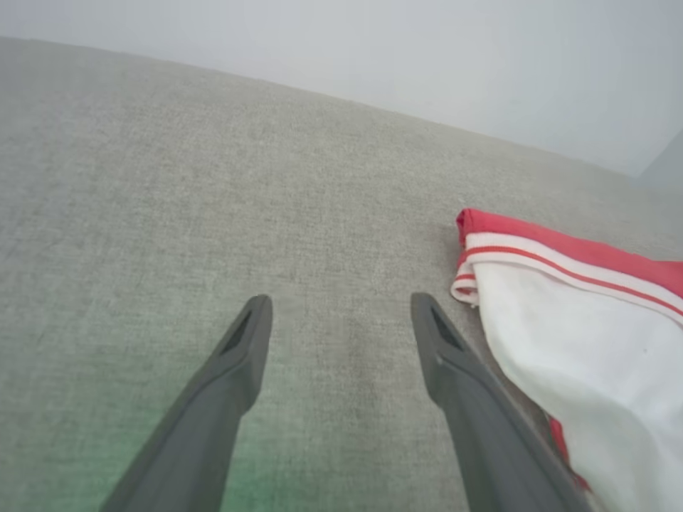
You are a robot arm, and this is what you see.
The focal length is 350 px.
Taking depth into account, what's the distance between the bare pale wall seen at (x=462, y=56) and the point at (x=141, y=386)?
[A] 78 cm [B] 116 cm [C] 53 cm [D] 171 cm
C
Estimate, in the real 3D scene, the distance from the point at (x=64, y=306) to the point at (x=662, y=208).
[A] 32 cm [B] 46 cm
B
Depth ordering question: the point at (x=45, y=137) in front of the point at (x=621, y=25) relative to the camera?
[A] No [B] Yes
B
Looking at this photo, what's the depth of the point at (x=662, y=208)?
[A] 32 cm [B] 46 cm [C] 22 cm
A
